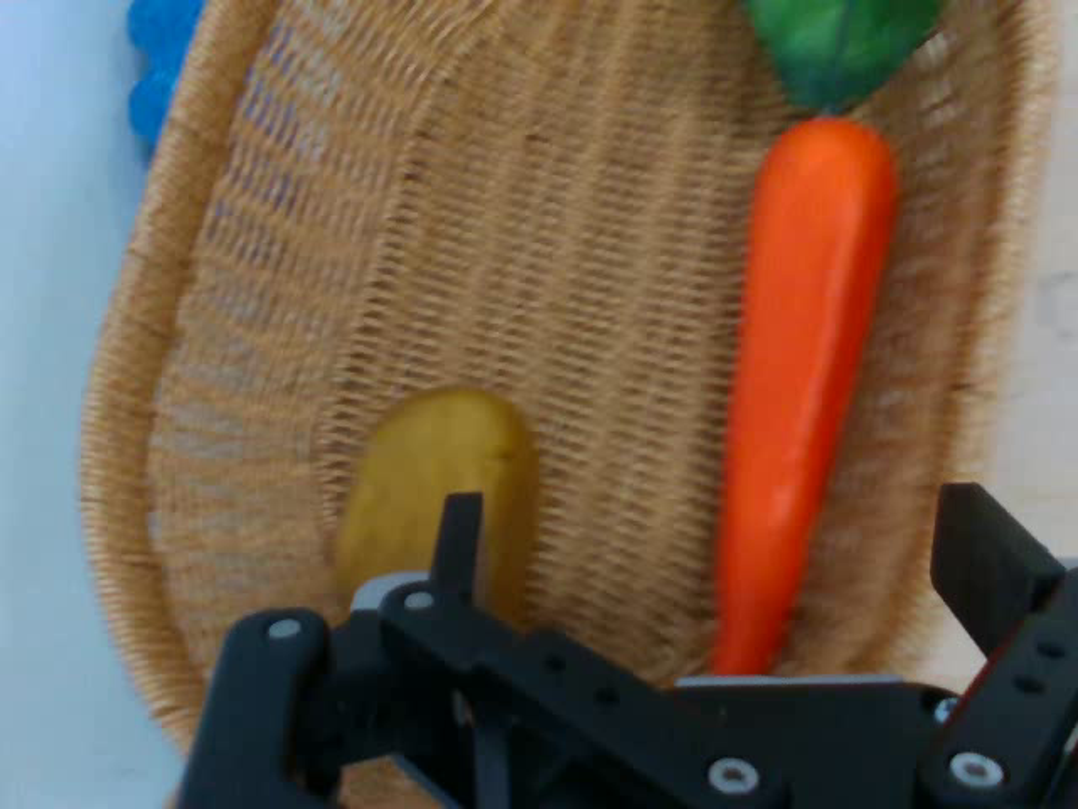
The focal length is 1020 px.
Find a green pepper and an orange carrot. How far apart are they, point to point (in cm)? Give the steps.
Green pepper: pixel (837, 39), depth ≈ 30.5 cm
Orange carrot: pixel (807, 363), depth ≈ 29.8 cm
Offset in the image plane ≈ 9.7 cm
Depth offset = 30.5 - 29.8 = 0.7 cm
Distance = √(offset in the image plane² + depth offset²) = √(9.7² + 0.7²) = 9.7 cm
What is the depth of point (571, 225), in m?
0.364
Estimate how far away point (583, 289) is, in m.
0.358
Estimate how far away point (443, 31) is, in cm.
39.0
